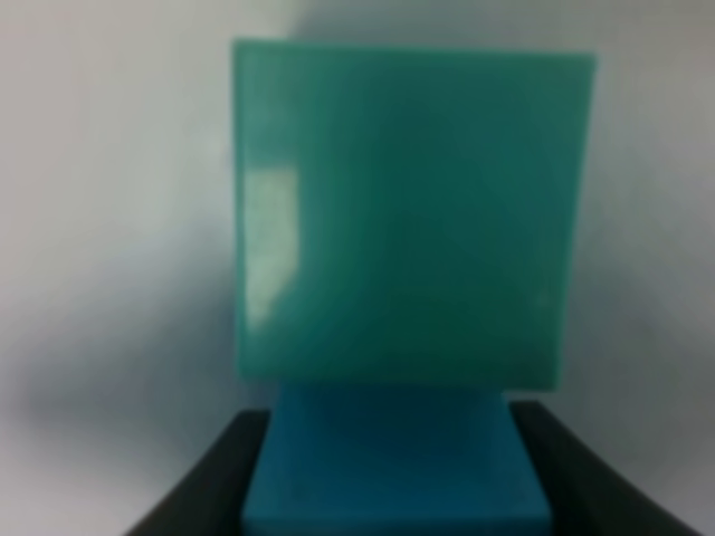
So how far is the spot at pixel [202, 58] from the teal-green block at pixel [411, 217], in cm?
5.1 cm
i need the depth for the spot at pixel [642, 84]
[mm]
111 mm
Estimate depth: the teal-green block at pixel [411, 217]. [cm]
9.0 cm
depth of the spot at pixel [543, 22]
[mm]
110 mm
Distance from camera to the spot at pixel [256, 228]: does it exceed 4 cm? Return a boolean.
true
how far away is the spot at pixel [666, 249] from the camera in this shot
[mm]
117 mm
